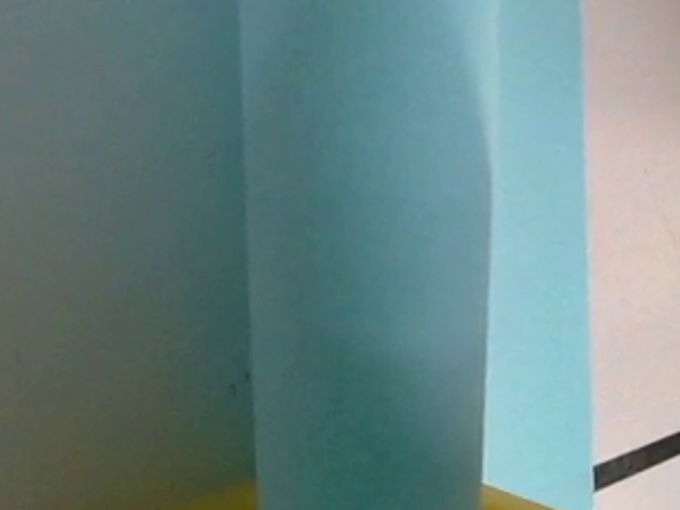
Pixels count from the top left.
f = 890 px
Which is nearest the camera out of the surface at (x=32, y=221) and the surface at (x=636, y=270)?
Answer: surface at (x=32, y=221)
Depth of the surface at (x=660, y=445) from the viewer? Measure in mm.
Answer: 148
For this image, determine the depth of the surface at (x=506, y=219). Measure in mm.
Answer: 121
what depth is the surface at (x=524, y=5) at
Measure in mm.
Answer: 122
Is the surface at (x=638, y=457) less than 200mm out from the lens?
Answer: Yes
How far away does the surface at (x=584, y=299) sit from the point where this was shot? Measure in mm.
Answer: 134
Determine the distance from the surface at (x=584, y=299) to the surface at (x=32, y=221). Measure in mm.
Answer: 84
